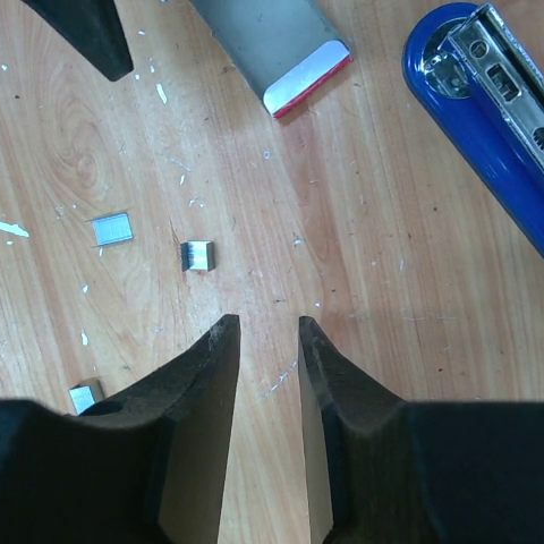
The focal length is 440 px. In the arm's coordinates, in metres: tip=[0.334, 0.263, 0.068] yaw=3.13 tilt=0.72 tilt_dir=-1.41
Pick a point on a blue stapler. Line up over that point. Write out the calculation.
Blue stapler: at (467, 68)
Going straight down, the gripper lands at: (289, 293)
Error right in the picture ≈ 0.064 m
Error up in the picture ≈ 0.087 m
Picture right, in the arm's axes = (cos(yaw), sin(yaw)) = (cos(3.13), sin(3.13)) = (-1.000, 0.012)
Picture up, in the arm's axes = (-sin(yaw), cos(yaw)) = (-0.012, -1.000)
Move = error right · picture right + error up · picture up = 0.064 · (-1.000, 0.012) + 0.087 · (-0.012, -1.000) = (-0.065, -0.086) m
Target = tip + move = (0.334, 0.263) + (-0.065, -0.086) = (0.269, 0.177) m
Length of the move = √((-0.065)² + (-0.086)²) = 0.108 m
Lined up before moving (within 0.02 m)? 0.108 ≥ 0.02, so no
